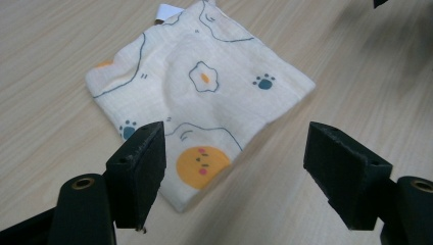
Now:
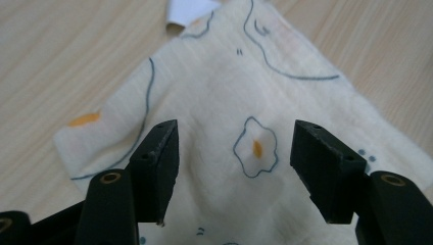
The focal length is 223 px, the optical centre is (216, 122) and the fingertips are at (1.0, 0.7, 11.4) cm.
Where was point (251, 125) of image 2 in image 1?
[201, 65]
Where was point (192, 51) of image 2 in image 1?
[168, 31]
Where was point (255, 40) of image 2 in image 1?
[206, 24]
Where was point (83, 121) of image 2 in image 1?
[103, 64]
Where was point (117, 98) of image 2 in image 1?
[124, 51]
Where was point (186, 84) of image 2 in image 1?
[163, 46]
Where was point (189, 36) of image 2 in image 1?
[167, 24]
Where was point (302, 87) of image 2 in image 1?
[233, 45]
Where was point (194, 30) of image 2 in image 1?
[170, 21]
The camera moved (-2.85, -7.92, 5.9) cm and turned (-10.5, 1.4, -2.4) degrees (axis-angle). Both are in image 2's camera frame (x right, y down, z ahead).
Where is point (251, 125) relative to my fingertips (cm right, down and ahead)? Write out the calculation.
Match in image 1: (201, 65)
Lens distortion: small
Without the rotation = (201, 65) rotated by (10.5, -1.4, 2.4) degrees = (198, 18)
Parallax in y = 18 - 125 = -107 px
Pixels from centre = 18 - 122 = -104 px
Depth = (focal length * move down - pixels from centre * move ahead) / parallax = (223 * (-7.92) - (-104) * 5.9) / (-107) = (-1766.16 - (-613.6)) / (-107) = -1152.56 / (-107) = 10.8 cm
Right of the camera = (x - centre x) * depth / focal length = (251 - 216) * 10.8 / 223 = 1.7 cm
Down from the camera = (y - centre y) * depth / focal length = (125 - 122) * 10.8 / 223 = 0.1 cm
From the fingertips = (right, down, depth) - fingertips = (1.7, 0.1, 10.8) - (1.0, 0.7, 11.4) = (0.7, -0.6, -0.6) cm
Is that point where the fingertips would close? yes
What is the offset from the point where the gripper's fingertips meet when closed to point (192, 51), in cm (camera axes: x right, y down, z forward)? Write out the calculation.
Match in image 1: (168, 31)
Lens distortion: small
Without the rotation = (168, 31) rotated by (10.5, -1.4, 2.4) degrees = (162, -24)
Parallax in y = -24 - 51 = -75 px
Pixels from centre = -24 - 122 = -146 px
Depth = (focal length * move down - pixels from centre * move ahead) / parallax = (223 * (-7.92) - (-146) * 5.9) / (-75) = (-1766.16 - (-861.4)) / (-75) = -904.76 / (-75) = 12.1 cm
Right of the camera = (x - centre x) * depth / focal length = (192 - 216) * 12.1 / 223 = -1.3 cm
Down from the camera = (y - centre y) * depth / focal length = (51 - 122) * 12.1 / 223 = -3.9 cm
From the fingertips = (right, down, depth) - fingertips = (-1.3, -3.9, 12.1) - (1.0, 0.7, 11.4) = (-2.3, -4.6, 0.7) cm
Is that point where the fingertips would close? no
